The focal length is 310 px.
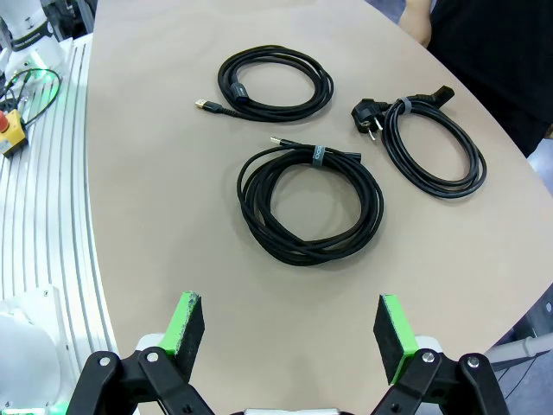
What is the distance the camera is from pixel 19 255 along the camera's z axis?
0.42 metres

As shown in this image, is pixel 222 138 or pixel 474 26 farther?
pixel 474 26

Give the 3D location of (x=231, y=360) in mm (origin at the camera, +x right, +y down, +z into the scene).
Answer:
(-40, 125, 246)

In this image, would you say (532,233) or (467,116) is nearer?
(532,233)

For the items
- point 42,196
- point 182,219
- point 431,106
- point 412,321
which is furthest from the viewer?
point 42,196

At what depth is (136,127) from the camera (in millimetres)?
366

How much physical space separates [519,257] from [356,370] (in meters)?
0.25

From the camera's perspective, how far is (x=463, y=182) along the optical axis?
334mm

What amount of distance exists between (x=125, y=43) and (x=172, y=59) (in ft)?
0.44

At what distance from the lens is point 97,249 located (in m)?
0.29

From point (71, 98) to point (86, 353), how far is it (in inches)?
23.17

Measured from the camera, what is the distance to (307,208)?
12.55 inches

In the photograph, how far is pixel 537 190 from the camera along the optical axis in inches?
13.77

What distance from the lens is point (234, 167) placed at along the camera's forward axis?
0.34 meters

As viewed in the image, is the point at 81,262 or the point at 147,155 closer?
the point at 147,155

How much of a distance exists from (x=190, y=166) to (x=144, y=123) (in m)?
0.10

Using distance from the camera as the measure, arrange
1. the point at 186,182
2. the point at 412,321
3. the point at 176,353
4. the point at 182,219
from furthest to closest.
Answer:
the point at 186,182, the point at 182,219, the point at 412,321, the point at 176,353

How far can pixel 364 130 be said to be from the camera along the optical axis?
1.210 ft

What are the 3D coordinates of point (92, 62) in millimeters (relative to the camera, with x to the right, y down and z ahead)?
(-334, -273, 444)

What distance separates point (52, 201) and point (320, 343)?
523 mm

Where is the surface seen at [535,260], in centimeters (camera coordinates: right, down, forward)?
(33.1, 6.0, 29.8)

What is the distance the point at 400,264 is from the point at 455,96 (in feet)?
1.08

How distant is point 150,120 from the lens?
14.62 inches
